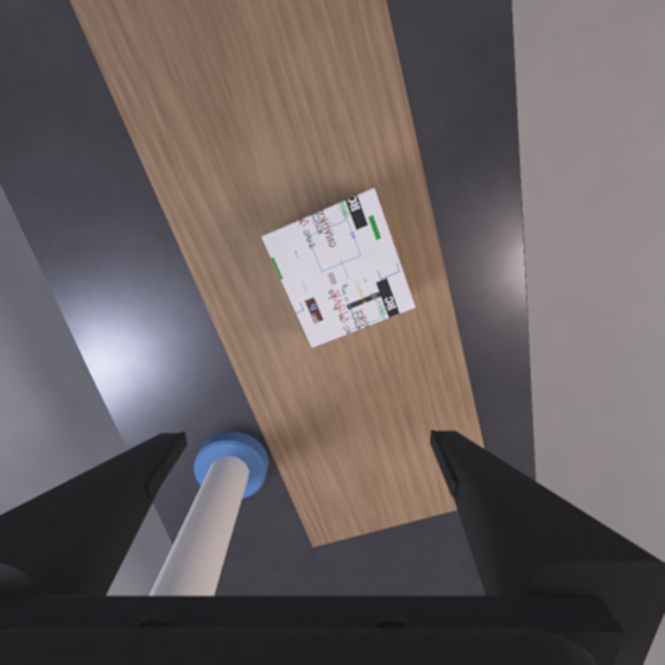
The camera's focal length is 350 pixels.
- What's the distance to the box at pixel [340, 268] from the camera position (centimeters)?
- Close to 33.0 cm.
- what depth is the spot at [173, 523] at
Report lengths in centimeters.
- 48.9 cm or so.
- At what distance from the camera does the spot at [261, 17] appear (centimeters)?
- Roughly 31.2 cm.
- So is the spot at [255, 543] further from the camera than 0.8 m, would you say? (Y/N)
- N
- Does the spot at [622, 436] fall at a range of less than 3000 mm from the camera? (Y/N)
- Y
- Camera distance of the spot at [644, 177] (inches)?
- Roughly 44.9 in from the viewpoint.
